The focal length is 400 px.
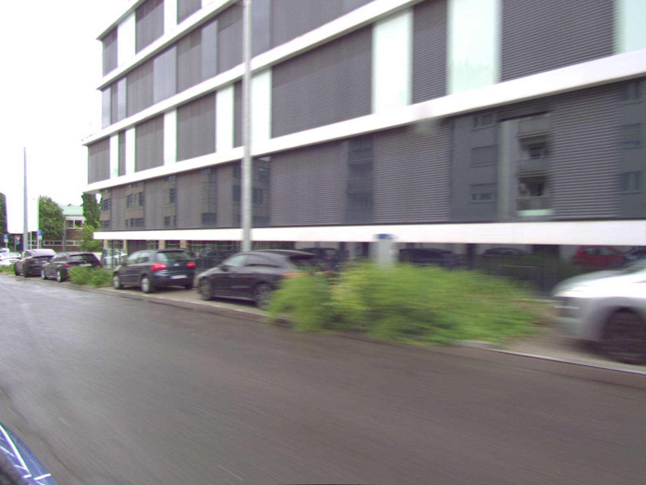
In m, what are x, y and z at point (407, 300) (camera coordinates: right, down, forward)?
(1.38, 0.91, 6.51)

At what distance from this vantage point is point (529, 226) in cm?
994

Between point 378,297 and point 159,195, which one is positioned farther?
point 159,195

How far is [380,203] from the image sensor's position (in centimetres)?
1332

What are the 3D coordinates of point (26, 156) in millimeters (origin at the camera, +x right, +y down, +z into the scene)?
(-25361, -7134, 34847)

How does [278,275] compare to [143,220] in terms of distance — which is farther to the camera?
[143,220]

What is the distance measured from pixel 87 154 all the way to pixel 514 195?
107 ft

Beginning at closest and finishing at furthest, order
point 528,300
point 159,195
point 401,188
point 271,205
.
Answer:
point 528,300, point 401,188, point 271,205, point 159,195

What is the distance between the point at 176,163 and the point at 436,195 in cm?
1533

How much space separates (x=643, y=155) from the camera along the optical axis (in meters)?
8.63

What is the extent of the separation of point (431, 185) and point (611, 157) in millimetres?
4472

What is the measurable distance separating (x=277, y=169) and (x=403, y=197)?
626 centimetres

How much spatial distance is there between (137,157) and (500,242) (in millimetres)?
22934

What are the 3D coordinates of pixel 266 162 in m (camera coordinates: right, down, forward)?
(-2.41, -3.34, 17.30)

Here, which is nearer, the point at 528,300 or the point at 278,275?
the point at 528,300

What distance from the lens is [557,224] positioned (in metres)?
9.53

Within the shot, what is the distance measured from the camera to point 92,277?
17.5m

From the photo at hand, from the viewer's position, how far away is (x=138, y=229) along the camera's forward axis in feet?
84.3

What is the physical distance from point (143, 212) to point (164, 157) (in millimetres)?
3938

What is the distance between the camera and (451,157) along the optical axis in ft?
38.4

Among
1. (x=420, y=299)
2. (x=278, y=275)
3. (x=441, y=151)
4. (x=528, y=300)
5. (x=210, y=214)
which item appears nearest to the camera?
(x=420, y=299)

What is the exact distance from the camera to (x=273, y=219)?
1700 centimetres

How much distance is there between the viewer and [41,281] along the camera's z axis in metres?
21.2
